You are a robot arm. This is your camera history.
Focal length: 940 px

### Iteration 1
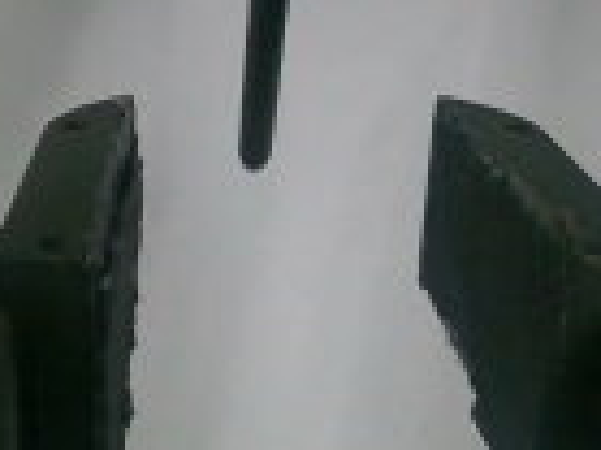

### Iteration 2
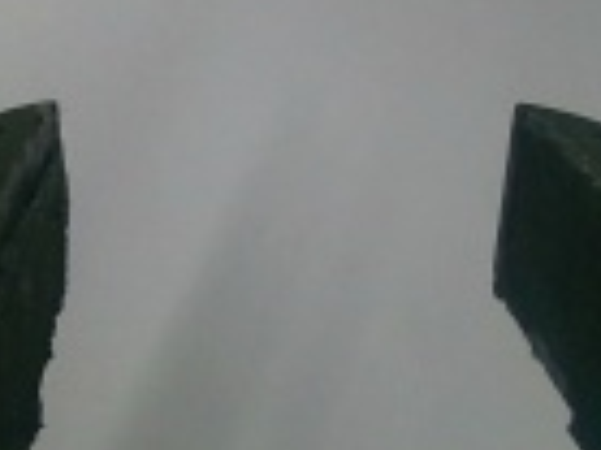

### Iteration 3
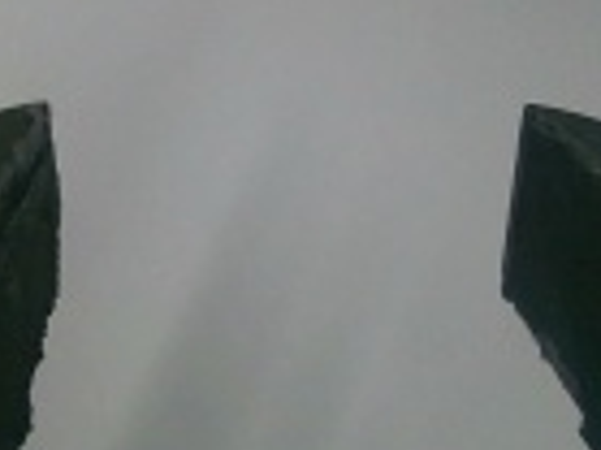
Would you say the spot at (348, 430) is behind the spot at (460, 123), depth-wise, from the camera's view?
No
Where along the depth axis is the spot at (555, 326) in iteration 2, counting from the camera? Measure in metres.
0.095
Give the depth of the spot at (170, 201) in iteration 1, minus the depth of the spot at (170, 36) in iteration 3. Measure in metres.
-0.033
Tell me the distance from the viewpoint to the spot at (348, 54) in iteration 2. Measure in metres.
0.236
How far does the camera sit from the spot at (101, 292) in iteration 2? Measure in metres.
0.201
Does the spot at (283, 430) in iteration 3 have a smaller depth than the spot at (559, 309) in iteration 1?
No
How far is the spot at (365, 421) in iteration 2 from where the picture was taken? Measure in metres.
0.196
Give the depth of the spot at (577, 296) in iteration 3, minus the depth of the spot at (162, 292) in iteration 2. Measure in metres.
-0.111
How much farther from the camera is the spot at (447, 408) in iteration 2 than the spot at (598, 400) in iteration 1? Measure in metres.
0.118
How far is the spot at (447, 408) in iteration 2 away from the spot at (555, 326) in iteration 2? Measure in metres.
0.108
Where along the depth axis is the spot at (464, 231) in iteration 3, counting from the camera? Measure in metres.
0.225
